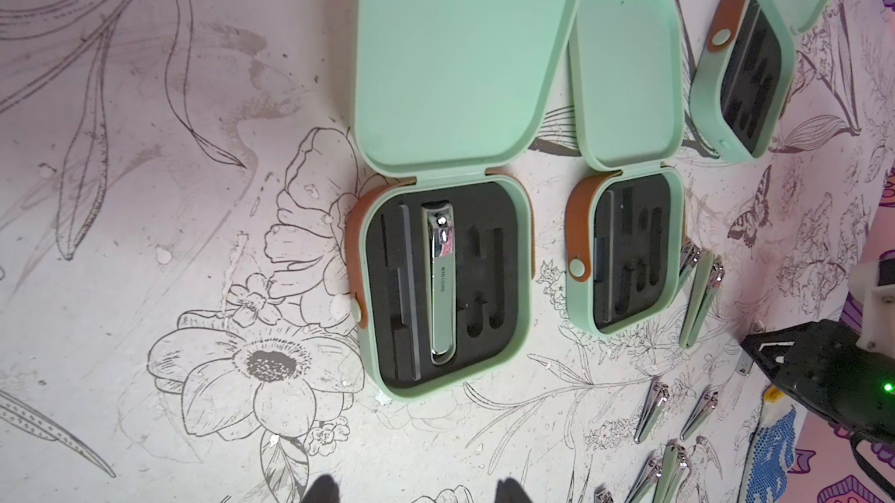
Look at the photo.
please estimate depth for the silver clipper at pixel x=443, y=286
(A) 4 in
(B) 8 in
B
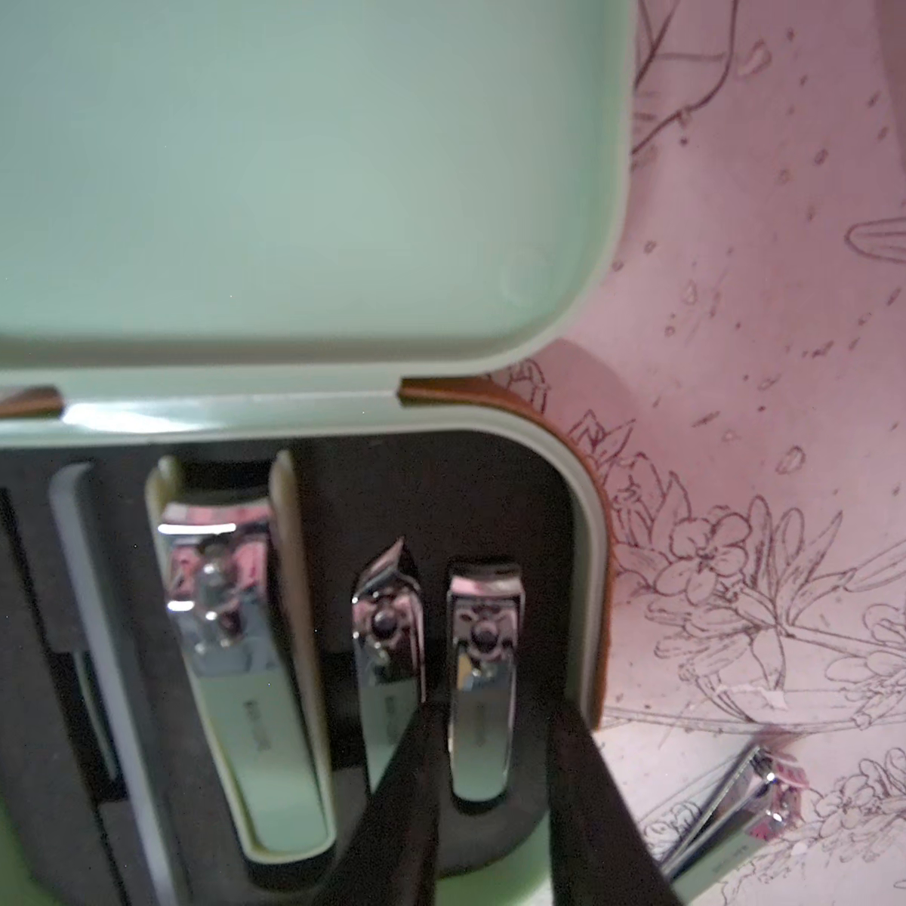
please estimate depth for the large clipper at pixel x=245, y=667
(A) 5 in
(B) 3 in
B
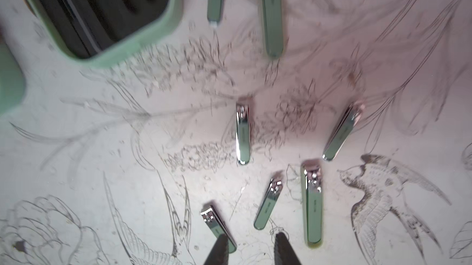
please estimate depth for the loose long clipper at pixel x=314, y=207
(A) 22 in
(B) 7 in
(C) 15 in
(D) 10 in
B
